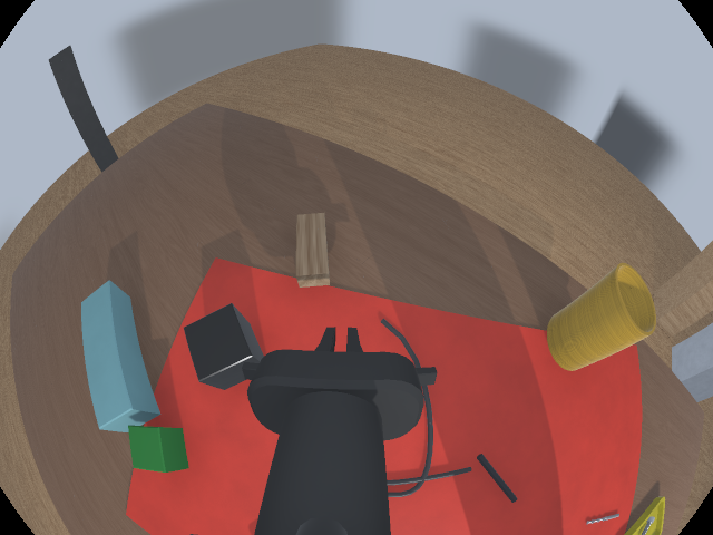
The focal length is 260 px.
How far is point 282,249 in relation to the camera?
0.893ft

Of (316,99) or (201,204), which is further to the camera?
(316,99)

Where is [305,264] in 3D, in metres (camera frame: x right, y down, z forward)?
(-0.046, -0.003, 0.232)

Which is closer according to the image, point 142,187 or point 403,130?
point 142,187

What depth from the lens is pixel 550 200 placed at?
1438 millimetres

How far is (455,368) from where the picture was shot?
0.207 meters

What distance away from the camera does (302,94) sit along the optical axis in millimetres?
2139

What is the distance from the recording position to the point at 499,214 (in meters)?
1.300

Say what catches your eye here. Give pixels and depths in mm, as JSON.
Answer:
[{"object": "block", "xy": [312, 251], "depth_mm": 241}, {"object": "mug", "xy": [603, 320], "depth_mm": 146}, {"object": "cube", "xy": [222, 347], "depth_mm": 164}]

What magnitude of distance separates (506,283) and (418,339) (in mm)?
128

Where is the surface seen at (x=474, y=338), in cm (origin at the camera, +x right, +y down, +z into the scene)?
(11.1, 6.7, 22.2)

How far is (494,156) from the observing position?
1653 mm

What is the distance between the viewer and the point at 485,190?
141.0 cm

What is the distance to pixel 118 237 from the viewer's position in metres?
0.276

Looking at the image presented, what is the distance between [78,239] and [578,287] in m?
0.803

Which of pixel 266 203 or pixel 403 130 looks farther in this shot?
pixel 403 130

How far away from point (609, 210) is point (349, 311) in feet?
8.747
